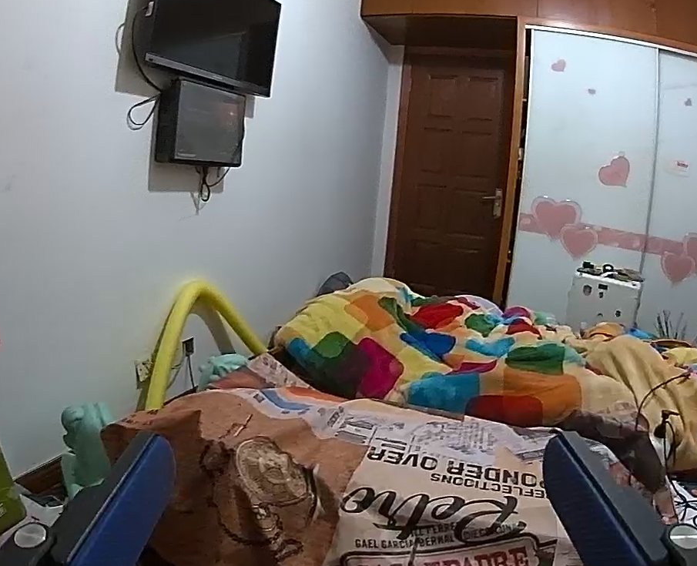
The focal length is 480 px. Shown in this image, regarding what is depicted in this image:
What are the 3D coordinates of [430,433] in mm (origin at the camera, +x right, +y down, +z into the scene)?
(154, 283, 854)

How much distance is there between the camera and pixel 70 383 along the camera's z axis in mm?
1226

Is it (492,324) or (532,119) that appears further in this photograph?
(532,119)

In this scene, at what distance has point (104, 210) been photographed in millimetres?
1283

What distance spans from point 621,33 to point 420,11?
1.215m

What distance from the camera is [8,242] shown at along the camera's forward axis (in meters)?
0.990

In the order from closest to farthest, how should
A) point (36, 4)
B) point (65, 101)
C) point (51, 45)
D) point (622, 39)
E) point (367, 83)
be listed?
point (36, 4) < point (51, 45) < point (65, 101) < point (622, 39) < point (367, 83)

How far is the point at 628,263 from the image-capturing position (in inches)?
91.70

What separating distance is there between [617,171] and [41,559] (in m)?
2.794

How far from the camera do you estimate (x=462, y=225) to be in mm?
3295

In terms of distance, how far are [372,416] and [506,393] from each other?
31.1 cm

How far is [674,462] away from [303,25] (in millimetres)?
2330

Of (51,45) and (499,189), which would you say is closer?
(51,45)

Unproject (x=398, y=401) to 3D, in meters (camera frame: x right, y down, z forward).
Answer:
(0.117, 0.276, 1.078)

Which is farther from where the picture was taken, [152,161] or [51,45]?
[152,161]

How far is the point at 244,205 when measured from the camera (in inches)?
77.08

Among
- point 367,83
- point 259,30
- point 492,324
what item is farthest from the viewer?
point 367,83

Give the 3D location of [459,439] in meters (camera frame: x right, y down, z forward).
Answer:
(0.207, 0.290, 0.831)

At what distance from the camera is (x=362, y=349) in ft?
3.971

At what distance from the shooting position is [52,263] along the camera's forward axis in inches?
44.66

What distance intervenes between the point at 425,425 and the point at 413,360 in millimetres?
315

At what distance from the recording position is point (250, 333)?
1979 millimetres

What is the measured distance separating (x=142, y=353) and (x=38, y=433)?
1.579 feet
